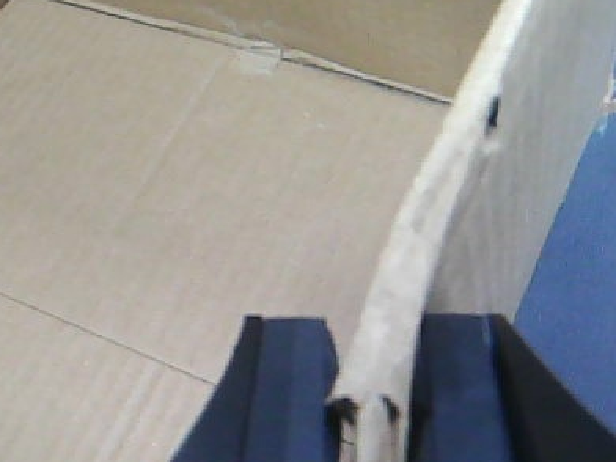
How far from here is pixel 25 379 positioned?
1.023 ft

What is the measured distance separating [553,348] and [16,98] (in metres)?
0.317

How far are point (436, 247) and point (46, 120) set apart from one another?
310 mm

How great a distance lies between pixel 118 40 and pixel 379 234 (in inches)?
6.74

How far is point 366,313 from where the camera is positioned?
0.101m

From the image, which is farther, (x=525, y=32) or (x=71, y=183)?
(x=71, y=183)

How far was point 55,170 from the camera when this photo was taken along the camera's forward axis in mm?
361

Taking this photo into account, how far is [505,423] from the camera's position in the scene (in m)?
0.087

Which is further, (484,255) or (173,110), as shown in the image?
(173,110)

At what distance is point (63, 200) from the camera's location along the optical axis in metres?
0.352

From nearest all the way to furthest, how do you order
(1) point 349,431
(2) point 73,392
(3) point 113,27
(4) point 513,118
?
(1) point 349,431, (4) point 513,118, (2) point 73,392, (3) point 113,27

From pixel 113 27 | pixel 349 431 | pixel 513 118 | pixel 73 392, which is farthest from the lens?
pixel 113 27

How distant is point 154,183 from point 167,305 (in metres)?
0.061

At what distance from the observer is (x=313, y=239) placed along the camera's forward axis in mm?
319

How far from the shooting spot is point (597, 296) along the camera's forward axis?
0.463 meters

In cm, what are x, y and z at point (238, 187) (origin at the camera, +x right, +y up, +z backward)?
(-3.0, 1.9, -33.5)

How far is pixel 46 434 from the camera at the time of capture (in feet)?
0.993

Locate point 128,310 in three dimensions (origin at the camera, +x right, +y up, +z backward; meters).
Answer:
(-0.070, -0.031, -0.316)

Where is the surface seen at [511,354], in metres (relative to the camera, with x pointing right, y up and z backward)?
(0.025, -0.015, -0.097)

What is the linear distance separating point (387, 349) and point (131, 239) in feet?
0.828

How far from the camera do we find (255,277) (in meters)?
0.316

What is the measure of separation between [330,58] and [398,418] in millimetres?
273

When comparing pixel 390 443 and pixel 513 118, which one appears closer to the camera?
pixel 390 443
